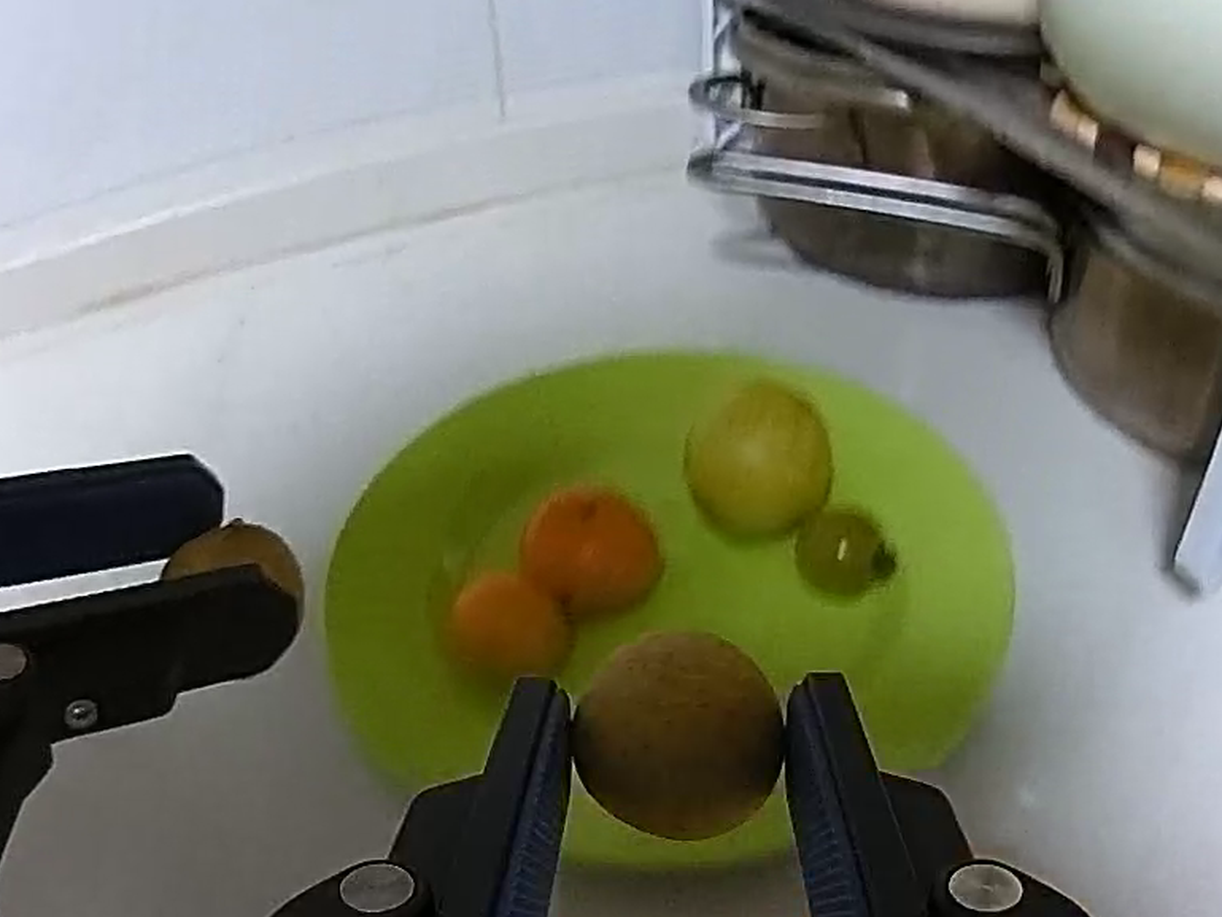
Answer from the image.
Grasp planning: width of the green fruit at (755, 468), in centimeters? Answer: 4.9 cm
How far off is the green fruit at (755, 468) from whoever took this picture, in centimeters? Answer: 31.3 cm
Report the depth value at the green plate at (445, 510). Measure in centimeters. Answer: 34.2 cm
